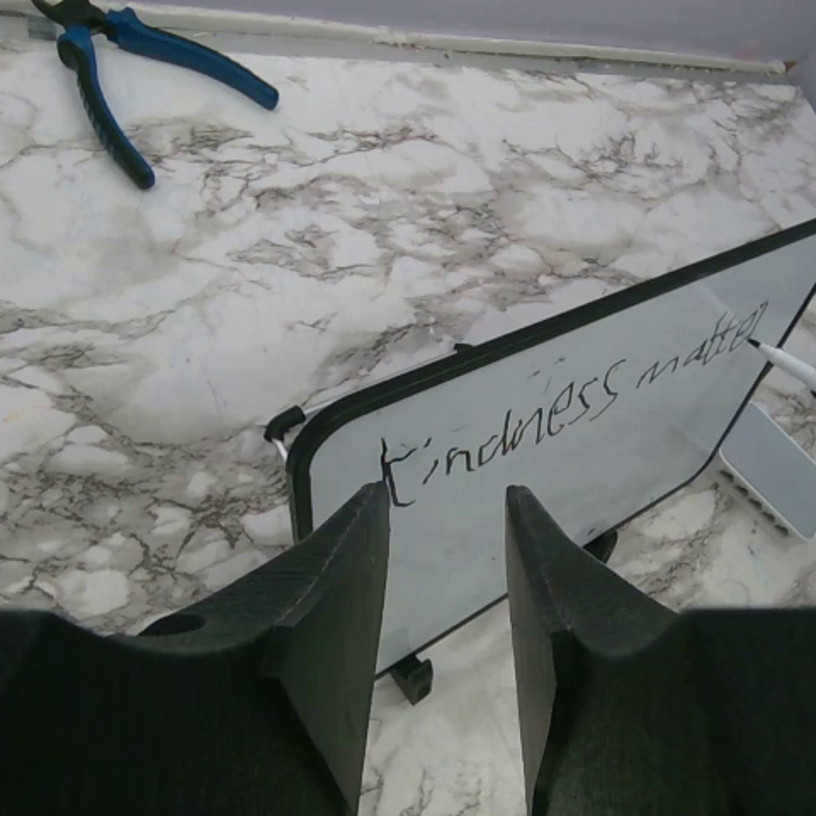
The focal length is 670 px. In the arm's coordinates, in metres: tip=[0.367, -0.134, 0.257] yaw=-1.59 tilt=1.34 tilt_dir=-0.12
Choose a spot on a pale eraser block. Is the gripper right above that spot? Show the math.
Pale eraser block: at (777, 473)
Spot straight below the gripper: (285, 635)
Gap right in the image ≈ 0.347 m
Gap up in the image ≈ 0.134 m
Image right, in the arm's axes = (cos(yaw), sin(yaw)) = (cos(-1.59), sin(-1.59)) = (-0.019, -1.000)
Image up, in the arm's axes = (-sin(yaw), cos(yaw)) = (1.000, -0.019)
Move = gap right × image right + gap up × image up = 0.347 × (-0.019, -1.000) + 0.134 × (1.000, -0.019) = (0.127, -0.350) m
New position = tip + move = (0.367, -0.134) + (0.127, -0.350) = (0.494, -0.484) m
Distance to move = √(0.127² + (-0.350)²) = 0.372 m
Lined up (within 0.02 m)? 0.372 ≥ 0.02, so no
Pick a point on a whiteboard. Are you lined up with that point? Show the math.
Whiteboard: at (607, 451)
Spot straight below the gripper: (285, 635)
Gap right in the image ≈ 0.127 m
Gap up in the image ≈ 0.078 m
Image right, in the arm's axes = (cos(yaw), sin(yaw)) = (cos(-1.59), sin(-1.59)) = (-0.019, -1.000)
Image up, in the arm's axes = (-sin(yaw), cos(yaw)) = (1.000, -0.019)
Move = gap right × image right + gap up × image up = 0.127 × (-0.019, -1.000) + 0.078 × (1.000, -0.019) = (0.076, -0.128) m
New position = tip + move = (0.367, -0.134) + (0.076, -0.128) = (0.443, -0.262) m
Distance to move = √(0.076² + (-0.128)²) = 0.149 m
Lined up (within 0.02 m)? 0.149 ≥ 0.02, so no
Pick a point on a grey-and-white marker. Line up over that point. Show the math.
Grey-and-white marker: at (803, 371)
Spot straight below the gripper: (285, 635)
Gap right in the image ≈ 0.216 m
Gap up in the image ≈ 0.118 m
Image right, in the arm's axes = (cos(yaw), sin(yaw)) = (cos(-1.59), sin(-1.59)) = (-0.019, -1.000)
Image up, in the arm's axes = (-sin(yaw), cos(yaw)) = (1.000, -0.019)
Move = gap right × image right + gap up × image up = 0.216 × (-0.019, -1.000) + 0.118 × (1.000, -0.019) = (0.114, -0.218) m
New position = tip + move = (0.367, -0.134) + (0.114, -0.218) = (0.481, -0.352) m
Distance to move = √(0.114² + (-0.218)²) = 0.246 m
Lined up before the move (within 0.02 m)? 0.246 ≥ 0.02, so no
